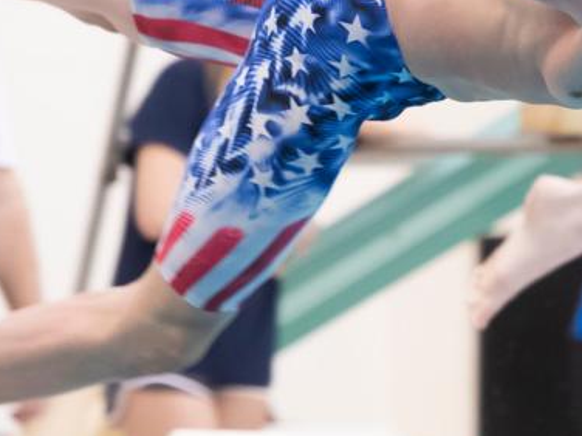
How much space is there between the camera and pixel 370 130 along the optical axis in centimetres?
1222

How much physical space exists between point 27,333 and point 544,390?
10.2 meters

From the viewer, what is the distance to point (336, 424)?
18952 millimetres

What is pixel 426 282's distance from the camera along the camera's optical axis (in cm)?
1936

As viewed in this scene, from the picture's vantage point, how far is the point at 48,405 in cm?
1125

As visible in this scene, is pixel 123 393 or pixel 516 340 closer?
pixel 123 393

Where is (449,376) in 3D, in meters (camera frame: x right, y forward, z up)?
(0.66, 19.31, -0.66)

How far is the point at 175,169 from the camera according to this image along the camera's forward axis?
34.0ft

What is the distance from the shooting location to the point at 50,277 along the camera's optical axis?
55.2 feet

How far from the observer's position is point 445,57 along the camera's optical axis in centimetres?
744

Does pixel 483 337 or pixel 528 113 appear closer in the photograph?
pixel 528 113

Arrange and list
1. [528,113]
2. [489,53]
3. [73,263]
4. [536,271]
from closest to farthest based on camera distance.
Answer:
[489,53] → [536,271] → [528,113] → [73,263]

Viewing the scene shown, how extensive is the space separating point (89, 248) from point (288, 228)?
15.2 feet

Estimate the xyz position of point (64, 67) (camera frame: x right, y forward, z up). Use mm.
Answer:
(-819, 16814, 546)

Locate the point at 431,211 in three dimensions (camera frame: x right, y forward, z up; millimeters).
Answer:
(421, 13958, 21)

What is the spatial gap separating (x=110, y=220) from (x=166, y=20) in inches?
373

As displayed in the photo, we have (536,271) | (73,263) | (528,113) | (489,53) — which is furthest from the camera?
(73,263)

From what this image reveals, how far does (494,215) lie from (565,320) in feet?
13.0

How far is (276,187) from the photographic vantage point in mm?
7730

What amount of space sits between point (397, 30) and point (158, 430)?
11.1 ft

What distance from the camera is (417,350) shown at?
19.4 meters

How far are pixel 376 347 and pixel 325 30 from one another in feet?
39.0
